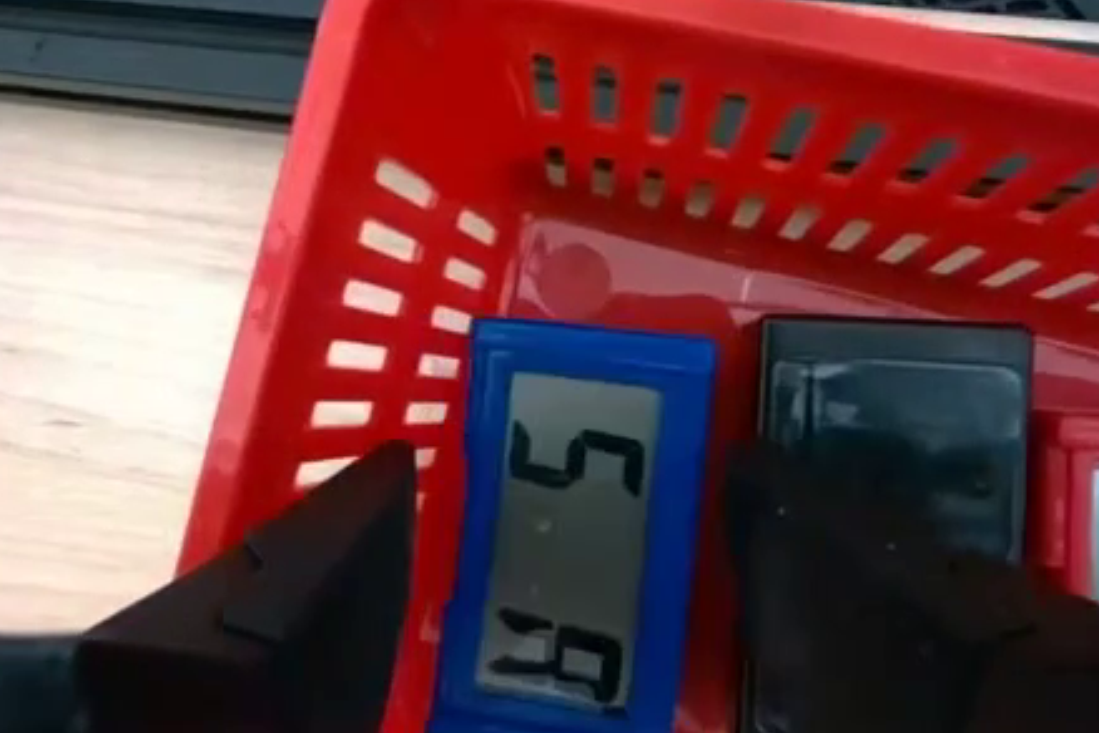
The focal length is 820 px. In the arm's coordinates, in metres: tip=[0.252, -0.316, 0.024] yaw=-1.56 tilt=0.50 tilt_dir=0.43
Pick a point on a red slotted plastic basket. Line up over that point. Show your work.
Red slotted plastic basket: pixel (437, 254)
Spot straight below the gripper: (566, 469)
Gap right in the image ≈ -0.018 m
Gap up in the image ≈ 0.030 m
Image right, in the arm's axes = (cos(yaw), sin(yaw)) = (cos(-1.56), sin(-1.56)) = (0.011, -1.000)
Image up, in the arm's axes = (-sin(yaw), cos(yaw)) = (1.000, 0.011)
Move = gap right × image right + gap up × image up = -0.018 × (0.011, -1.000) + 0.030 × (1.000, 0.011) = (0.030, 0.018) m
Target = tip + move = (0.252, -0.316) + (0.030, 0.018) = (0.282, -0.298) m
Distance to move = √(0.030² + 0.018²) = 0.035 m
Lined up before moving (within 0.02 m)? 0.035 ≥ 0.02, so no
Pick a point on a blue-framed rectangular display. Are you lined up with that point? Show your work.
Blue-framed rectangular display: pixel (573, 548)
Spot straight below the gripper: (566, 469)
Gap right in the image ≈ 0.002 m
Gap up in the image ≈ -0.009 m
Image right, in the arm's axes = (cos(yaw), sin(yaw)) = (cos(-1.56), sin(-1.56)) = (0.011, -1.000)
Image up, in the arm's axes = (-sin(yaw), cos(yaw)) = (1.000, 0.011)
Move = gap right × image right + gap up × image up = 0.002 × (0.011, -1.000) + (-0.009) × (1.000, 0.011) = (-0.009, -0.002) m
Target = tip + move = (0.252, -0.316) + (-0.009, -0.002) = (0.243, -0.318) m
Distance to move = √((-0.009)² + (-0.002)²) = 0.009 m
Lined up (within 0.02 m)? 0.009 < 0.02, so yes
